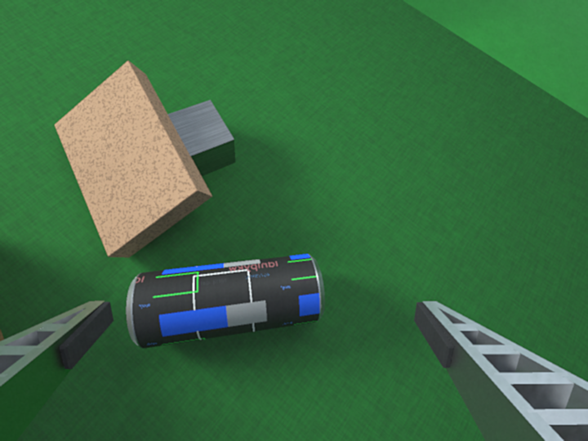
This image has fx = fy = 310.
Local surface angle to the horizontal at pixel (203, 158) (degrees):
90 deg
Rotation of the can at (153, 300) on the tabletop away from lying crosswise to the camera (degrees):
9 deg
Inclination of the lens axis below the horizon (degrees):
66 deg
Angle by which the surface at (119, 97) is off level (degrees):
28 deg
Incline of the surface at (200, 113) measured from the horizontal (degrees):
0 deg
